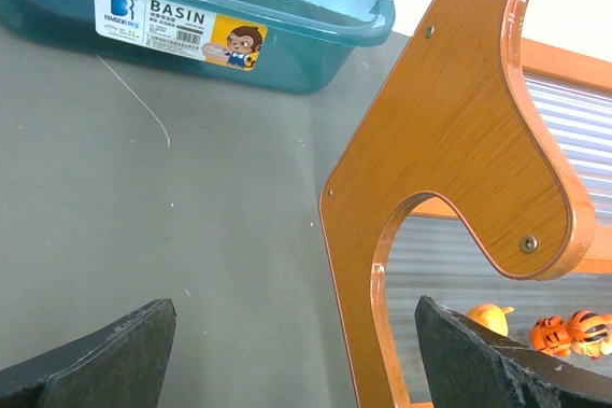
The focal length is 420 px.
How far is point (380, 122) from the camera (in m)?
0.253
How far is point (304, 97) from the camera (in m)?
0.405
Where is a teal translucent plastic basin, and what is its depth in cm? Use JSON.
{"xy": [312, 32], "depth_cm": 32.0}
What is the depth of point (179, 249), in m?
0.281
